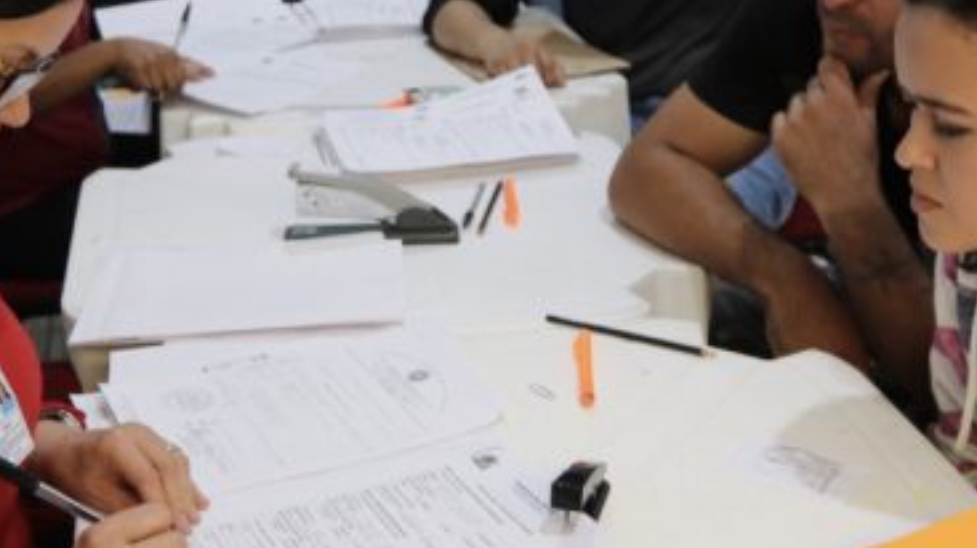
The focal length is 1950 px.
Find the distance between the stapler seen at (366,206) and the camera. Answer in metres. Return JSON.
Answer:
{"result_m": 1.91}
